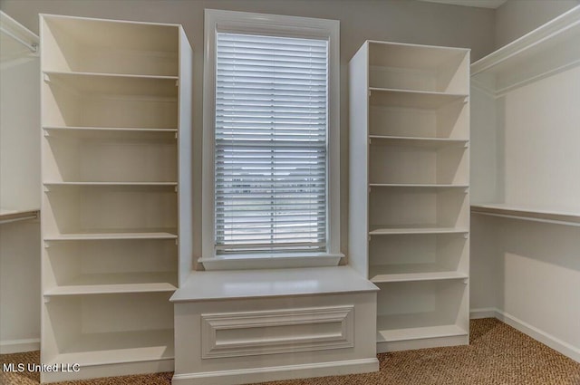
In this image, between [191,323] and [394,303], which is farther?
[394,303]

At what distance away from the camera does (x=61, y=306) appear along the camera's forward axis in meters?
1.85

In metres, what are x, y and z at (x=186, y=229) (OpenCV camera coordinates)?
(-0.67, 0.24, 1.94)

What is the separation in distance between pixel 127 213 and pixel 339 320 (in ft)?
5.22

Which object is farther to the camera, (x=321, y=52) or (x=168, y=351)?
(x=321, y=52)

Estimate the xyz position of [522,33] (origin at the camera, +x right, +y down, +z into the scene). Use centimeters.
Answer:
(179, -122, 230)

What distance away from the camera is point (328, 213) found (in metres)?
2.28

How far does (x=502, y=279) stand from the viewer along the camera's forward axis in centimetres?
248

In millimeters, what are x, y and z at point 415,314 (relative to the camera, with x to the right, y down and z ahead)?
(990, 965, 2354)

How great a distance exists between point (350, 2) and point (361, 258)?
194 cm

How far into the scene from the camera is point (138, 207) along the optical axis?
210 cm

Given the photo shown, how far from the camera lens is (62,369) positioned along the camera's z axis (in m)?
1.74

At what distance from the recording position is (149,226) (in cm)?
211

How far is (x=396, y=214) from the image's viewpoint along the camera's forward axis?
7.70ft

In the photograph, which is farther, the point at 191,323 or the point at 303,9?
the point at 303,9

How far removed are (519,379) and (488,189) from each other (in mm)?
1394

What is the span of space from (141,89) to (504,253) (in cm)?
303

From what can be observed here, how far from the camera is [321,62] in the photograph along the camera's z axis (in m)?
2.29

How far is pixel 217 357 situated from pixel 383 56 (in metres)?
2.26

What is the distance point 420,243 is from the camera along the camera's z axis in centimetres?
239

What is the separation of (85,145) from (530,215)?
9.61 ft
